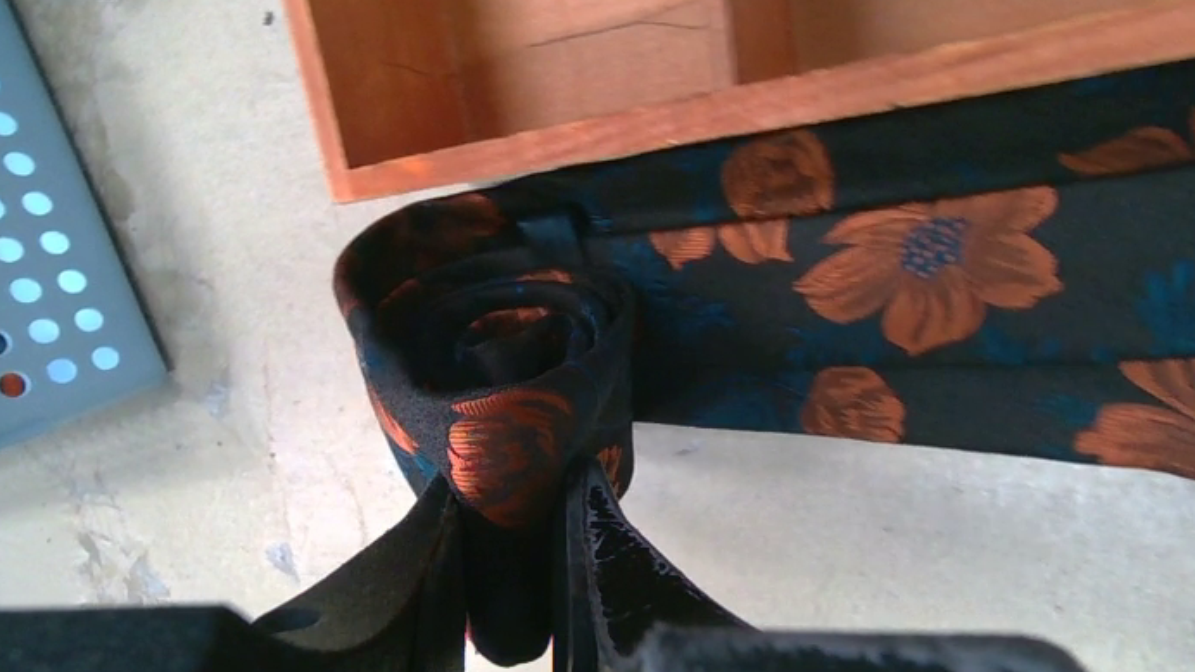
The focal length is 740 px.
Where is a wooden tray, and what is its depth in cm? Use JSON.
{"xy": [518, 47], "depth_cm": 17.6}
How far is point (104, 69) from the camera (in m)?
0.259
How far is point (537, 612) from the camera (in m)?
0.121
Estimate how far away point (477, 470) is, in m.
0.113
